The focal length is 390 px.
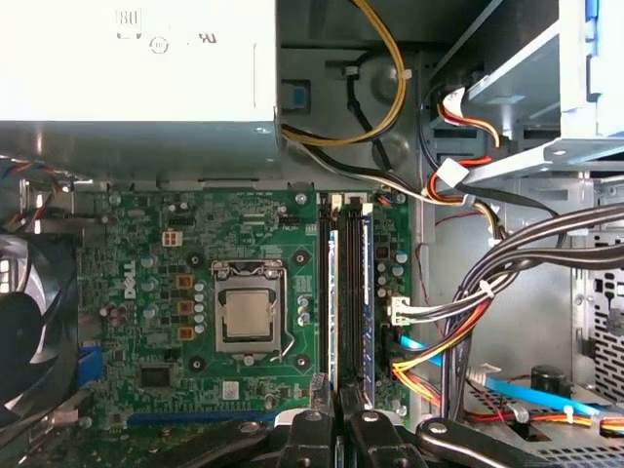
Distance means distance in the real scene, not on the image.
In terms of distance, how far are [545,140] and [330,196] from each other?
175mm

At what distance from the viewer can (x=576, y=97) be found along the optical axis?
140 millimetres

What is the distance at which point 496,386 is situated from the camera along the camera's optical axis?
253mm

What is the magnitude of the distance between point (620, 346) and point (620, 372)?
20 mm

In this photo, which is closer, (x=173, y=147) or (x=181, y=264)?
(x=173, y=147)

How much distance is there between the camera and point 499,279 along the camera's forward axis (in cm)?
23.1

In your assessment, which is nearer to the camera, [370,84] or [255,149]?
[255,149]

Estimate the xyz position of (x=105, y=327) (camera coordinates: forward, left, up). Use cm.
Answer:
(27.3, 14.6, -6.3)

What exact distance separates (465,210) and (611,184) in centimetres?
9.6

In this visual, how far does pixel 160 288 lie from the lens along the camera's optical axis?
27.5cm

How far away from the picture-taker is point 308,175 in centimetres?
29.0

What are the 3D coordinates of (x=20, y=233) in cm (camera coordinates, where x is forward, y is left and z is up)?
(18.8, 14.2, 0.3)

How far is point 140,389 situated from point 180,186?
0.149 metres

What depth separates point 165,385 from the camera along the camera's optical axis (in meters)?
0.274

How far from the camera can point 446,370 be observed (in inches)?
9.45

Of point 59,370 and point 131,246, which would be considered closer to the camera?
point 59,370

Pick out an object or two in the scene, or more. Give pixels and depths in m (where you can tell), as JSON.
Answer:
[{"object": "ram", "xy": [331, 303]}, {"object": "processor socket", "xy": [249, 316], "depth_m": 0.272}, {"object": "black fan", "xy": [29, 323], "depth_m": 0.183}, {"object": "green motherboard", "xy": [147, 283], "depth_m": 0.266}, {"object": "power supply", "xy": [137, 58], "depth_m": 0.135}]

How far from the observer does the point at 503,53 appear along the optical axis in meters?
0.190
